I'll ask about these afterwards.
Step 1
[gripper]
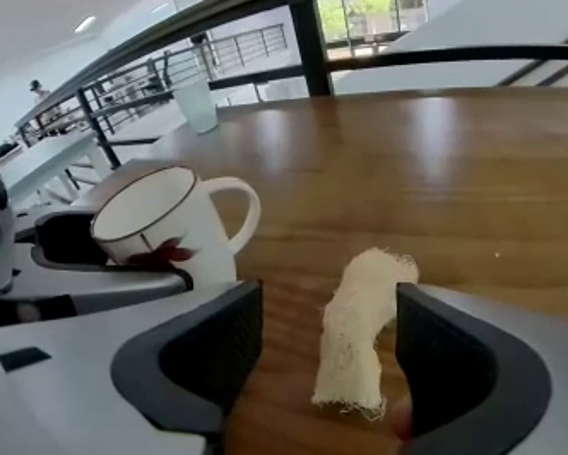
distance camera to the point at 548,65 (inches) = 39
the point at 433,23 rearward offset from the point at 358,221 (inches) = 36
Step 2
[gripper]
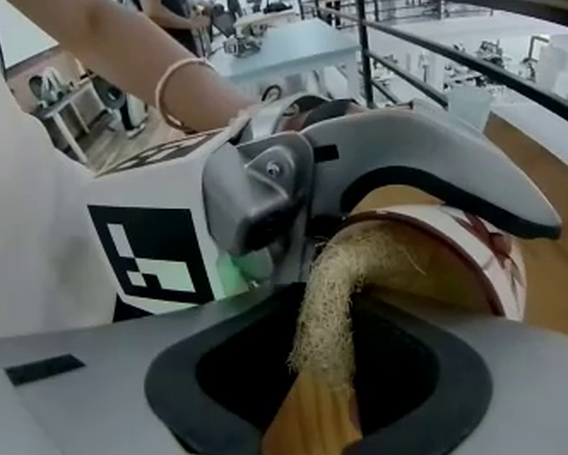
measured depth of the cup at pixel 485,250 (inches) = 3
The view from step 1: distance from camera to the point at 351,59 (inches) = 19
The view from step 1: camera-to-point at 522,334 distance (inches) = 2
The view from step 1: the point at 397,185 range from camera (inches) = 10
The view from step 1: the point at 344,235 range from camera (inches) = 9
